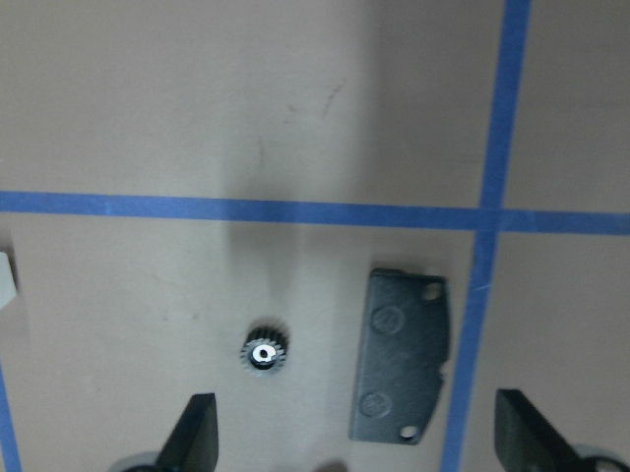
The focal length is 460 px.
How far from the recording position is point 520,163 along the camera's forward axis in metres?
0.19

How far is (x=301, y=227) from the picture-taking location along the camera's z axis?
0.21 metres

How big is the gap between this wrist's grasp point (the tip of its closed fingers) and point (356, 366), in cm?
6.6

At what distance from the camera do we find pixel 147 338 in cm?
22.7

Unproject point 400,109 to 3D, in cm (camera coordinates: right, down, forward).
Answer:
(3.4, -5.3, 18.9)

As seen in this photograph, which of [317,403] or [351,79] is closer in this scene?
[351,79]

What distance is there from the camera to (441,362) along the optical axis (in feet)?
0.69

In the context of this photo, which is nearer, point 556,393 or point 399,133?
point 399,133

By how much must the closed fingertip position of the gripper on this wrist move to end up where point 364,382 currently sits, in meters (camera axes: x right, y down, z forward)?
(0.010, 0.011, 0.056)

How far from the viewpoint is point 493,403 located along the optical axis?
227mm

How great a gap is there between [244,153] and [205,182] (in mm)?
22

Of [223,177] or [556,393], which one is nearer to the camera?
[223,177]

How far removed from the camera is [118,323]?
0.23 metres

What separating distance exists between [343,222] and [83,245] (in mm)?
123

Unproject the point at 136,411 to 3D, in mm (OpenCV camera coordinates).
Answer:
(-95, 92, 240)

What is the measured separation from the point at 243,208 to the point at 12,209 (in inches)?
4.28

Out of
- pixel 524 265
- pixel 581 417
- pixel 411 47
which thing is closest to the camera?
pixel 411 47

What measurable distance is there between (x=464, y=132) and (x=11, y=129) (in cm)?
19.6

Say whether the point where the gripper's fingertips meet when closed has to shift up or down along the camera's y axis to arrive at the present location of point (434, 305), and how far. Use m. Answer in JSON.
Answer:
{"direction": "up", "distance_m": 0.027}

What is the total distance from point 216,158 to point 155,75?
4.2 centimetres

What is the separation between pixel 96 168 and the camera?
204mm

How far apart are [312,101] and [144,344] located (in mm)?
144

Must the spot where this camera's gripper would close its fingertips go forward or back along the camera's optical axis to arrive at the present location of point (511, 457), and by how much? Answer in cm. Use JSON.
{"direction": "back", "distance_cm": 2.7}

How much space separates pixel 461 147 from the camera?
19.2cm

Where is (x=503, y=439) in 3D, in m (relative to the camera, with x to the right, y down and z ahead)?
(0.057, 0.061, 0.139)

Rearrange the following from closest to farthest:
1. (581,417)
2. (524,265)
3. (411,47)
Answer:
(411,47) → (524,265) → (581,417)

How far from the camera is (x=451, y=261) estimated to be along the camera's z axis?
20.7 cm
